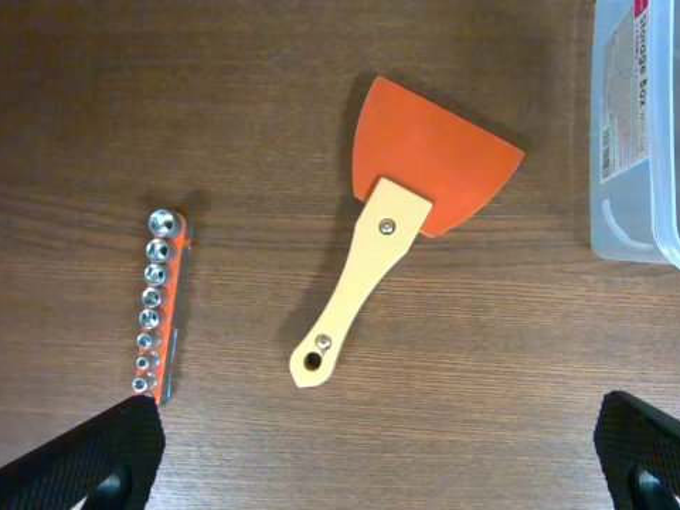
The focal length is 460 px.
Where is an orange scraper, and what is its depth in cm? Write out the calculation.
Pixel: (403, 242)
Opposite edges: (307, 386), (450, 114)
Size in pixels = √((450 - 307)² + (386 - 114)²) = 307 px
Physical size ≈ 17.8 cm
Depth = focal length × physical size / size in pixels = 460 × 17.8 / 307 = 26.7 cm
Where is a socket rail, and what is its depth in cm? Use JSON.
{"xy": [159, 306], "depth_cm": 26.9}
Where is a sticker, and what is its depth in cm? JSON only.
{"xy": [619, 85], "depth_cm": 22.6}
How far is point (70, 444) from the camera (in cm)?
7.1
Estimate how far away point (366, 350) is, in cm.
27.7
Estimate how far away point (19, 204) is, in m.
0.293
